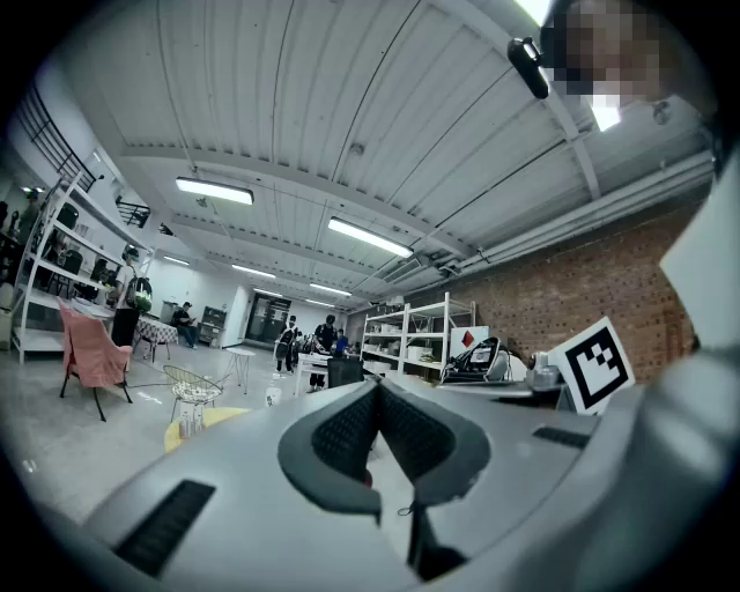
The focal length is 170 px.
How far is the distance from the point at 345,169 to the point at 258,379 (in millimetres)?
4032

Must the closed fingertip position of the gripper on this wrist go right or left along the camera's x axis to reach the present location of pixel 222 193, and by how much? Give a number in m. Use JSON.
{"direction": "left", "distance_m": 1.837}

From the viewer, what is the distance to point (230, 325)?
4672 millimetres

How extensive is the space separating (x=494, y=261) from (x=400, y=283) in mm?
2189

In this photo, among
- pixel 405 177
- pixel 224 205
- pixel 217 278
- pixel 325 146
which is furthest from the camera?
pixel 217 278

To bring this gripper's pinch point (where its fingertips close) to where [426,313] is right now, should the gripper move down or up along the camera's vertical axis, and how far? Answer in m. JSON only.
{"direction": "down", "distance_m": 0.292}

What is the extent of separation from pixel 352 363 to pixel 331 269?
2.923m

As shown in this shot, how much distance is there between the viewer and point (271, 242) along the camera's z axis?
3.296 metres

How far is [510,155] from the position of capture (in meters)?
1.125

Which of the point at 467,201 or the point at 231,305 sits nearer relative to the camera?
the point at 467,201

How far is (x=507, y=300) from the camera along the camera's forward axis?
2.081 meters

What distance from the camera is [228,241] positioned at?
348.6 centimetres

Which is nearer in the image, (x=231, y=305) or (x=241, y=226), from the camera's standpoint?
(x=241, y=226)

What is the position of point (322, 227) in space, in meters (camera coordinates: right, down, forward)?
(-0.854, -1.153, 2.804)

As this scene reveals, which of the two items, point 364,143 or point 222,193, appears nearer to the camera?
point 364,143

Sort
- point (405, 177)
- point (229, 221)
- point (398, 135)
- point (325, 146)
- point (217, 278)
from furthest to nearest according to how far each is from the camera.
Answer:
point (217, 278) > point (229, 221) > point (405, 177) > point (325, 146) > point (398, 135)

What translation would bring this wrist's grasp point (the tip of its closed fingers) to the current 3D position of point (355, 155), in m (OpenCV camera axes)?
(-0.179, -1.487, 1.402)

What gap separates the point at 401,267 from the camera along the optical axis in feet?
10.844

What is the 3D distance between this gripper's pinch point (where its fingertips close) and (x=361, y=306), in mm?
5391

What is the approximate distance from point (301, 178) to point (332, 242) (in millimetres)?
1561

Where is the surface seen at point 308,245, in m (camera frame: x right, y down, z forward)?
(-1.342, -1.030, 3.467)

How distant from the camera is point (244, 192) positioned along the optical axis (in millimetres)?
1596

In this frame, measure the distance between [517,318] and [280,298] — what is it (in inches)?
238.95

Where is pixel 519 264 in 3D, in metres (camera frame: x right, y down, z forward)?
(2.051, -0.425, 1.987)

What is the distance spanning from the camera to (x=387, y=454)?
156.8 cm

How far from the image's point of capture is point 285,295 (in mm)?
5287

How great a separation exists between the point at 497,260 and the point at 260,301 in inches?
246.87
